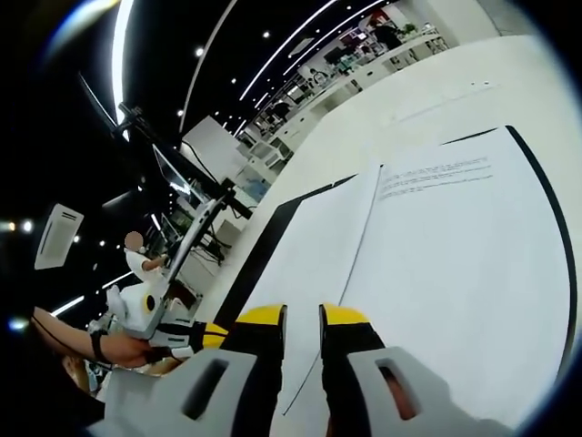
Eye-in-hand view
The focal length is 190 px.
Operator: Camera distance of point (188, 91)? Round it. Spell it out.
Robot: One hundred two inches.
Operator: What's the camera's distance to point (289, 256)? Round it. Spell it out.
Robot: Eleven inches.
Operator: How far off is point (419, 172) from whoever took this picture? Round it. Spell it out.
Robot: Seven inches.
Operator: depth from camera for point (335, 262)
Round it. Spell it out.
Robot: Eight inches.
